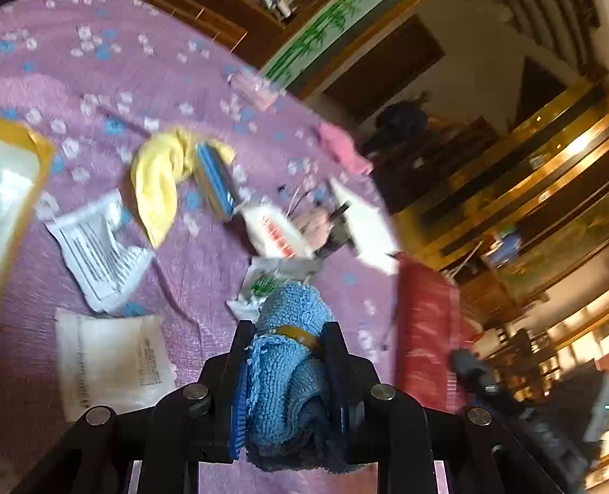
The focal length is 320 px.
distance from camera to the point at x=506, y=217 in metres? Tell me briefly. Depth: 2.02 meters.
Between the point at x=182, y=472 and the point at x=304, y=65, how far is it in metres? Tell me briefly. Around 1.53 meters, point to point.
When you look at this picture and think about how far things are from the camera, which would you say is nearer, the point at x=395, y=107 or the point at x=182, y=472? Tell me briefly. The point at x=182, y=472.
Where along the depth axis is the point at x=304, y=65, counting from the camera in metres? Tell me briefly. That's 1.30 meters.
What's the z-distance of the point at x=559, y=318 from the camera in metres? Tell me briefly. 3.07 meters from the camera.
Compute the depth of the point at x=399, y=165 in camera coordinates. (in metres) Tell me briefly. 3.28 meters, roughly.
